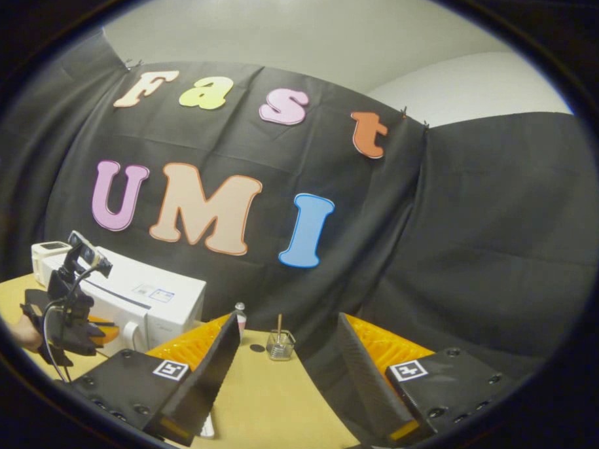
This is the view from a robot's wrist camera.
> So which is further, the small bottle seen at (241,315) or the microwave seen at (160,295)? Return JSON.
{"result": "small bottle"}
> Camera distance of pixel (145,201) (metres)? Return JSON.
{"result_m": 0.617}
> Compute the depth of pixel (153,108) in camera coordinates. (Unit: metres) Return JSON.
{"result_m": 0.571}
